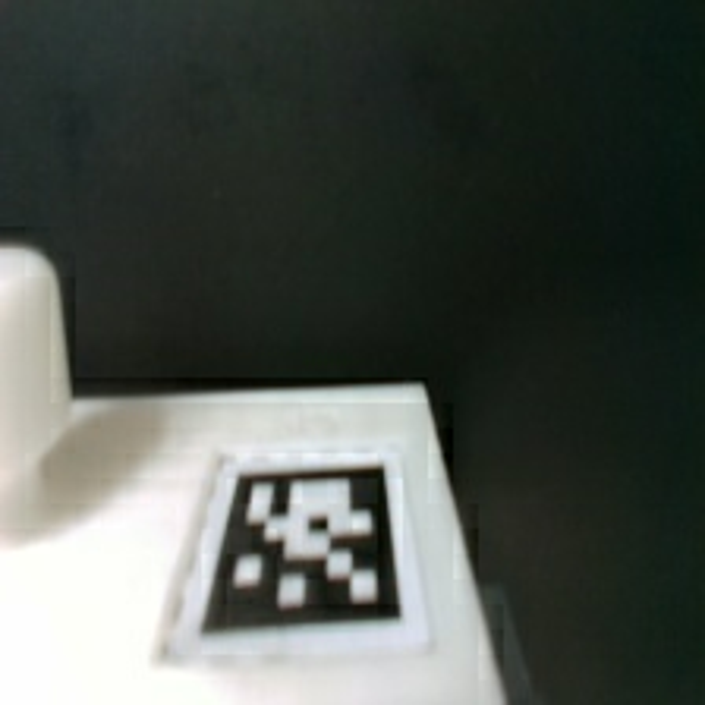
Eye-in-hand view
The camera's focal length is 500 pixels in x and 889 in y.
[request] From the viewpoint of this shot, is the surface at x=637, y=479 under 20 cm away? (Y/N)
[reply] Y
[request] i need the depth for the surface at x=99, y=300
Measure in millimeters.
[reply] 91 mm
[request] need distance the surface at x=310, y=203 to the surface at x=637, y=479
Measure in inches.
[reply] 2.8 in
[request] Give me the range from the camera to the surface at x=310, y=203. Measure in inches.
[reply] 3.5 in
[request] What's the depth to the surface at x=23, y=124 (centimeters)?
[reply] 8.5 cm
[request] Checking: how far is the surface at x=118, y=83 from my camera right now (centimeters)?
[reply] 8.5 cm
